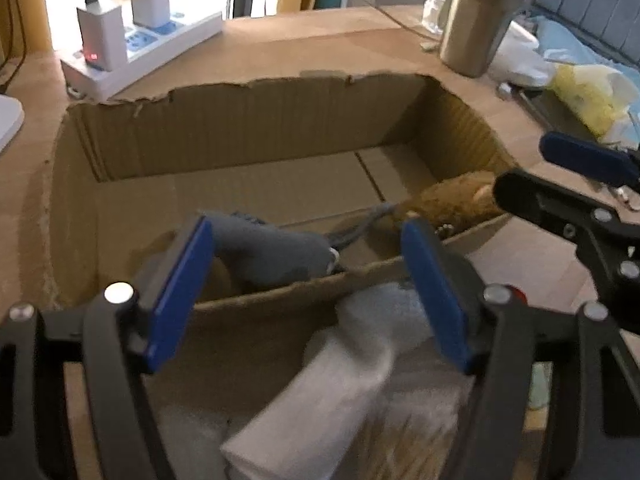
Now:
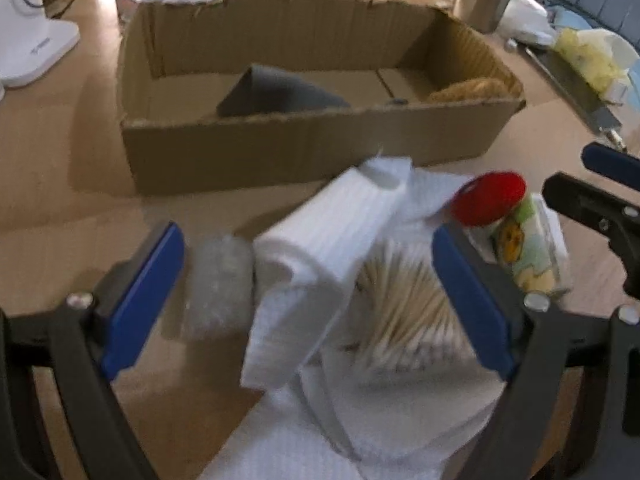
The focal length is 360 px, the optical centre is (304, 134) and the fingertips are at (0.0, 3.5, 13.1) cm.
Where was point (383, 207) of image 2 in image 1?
[364, 401]
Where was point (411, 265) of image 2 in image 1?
[395, 425]
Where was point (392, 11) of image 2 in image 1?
[374, 85]
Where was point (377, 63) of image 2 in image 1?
[358, 143]
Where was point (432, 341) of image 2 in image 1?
out of view
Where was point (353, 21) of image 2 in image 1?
[329, 102]
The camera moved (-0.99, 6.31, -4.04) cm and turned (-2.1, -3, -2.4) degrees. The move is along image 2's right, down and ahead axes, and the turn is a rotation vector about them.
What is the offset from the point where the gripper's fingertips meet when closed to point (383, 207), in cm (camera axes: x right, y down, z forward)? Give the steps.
Same point in image 1: (364, 401)
Lens distortion: too large to triangulate
Estimated depth: about 14.5 cm
Right of the camera = (x - centre x) * depth / focal length = (383 - 304) * 14.5 / 360 = 3.2 cm
Down from the camera = (y - centre y) * depth / focal length = (207 - 134) * 14.5 / 360 = 2.9 cm
From the fingertips = (right, down, depth) - fingertips = (3.2, 2.9, 14.5) - (0.0, 3.5, 13.1) = (3.2, -0.6, 1.4) cm
Between the fingers? maybe
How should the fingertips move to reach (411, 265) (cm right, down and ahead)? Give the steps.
Same point in image 1: (395, 425)
Lens distortion: too large to triangulate
Estimated depth: about 15.8 cm
Right of the camera: about 5.1 cm
Down from the camera: about 6.3 cm
From the fingertips = (right, down, depth) - fingertips = (5.1, 6.3, 15.8) - (0.0, 3.5, 13.1) = (5.1, 2.8, 2.7) cm
Between the fingers? no
